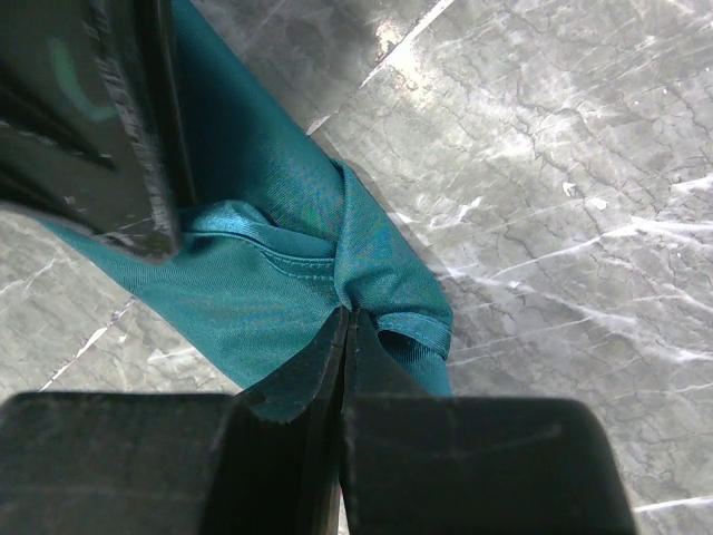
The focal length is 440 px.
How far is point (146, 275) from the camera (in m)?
0.157
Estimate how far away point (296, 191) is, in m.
0.143
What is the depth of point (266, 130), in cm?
14.1
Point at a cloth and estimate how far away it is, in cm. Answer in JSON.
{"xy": [287, 240], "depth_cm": 14.1}
